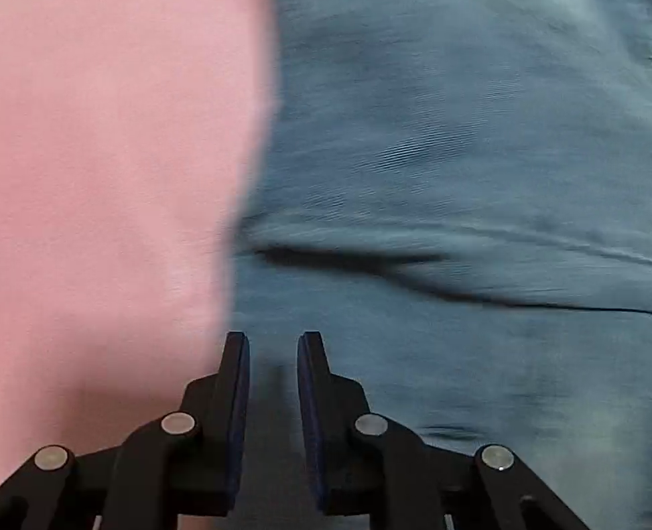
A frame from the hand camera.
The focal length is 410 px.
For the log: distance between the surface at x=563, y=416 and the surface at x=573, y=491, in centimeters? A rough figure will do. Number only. 4
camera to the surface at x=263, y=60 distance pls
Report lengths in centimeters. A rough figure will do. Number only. 21
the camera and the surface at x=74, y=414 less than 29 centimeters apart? yes
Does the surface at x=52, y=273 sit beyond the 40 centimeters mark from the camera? no
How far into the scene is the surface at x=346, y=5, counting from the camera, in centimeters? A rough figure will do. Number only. 20
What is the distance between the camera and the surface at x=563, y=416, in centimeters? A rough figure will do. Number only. 17
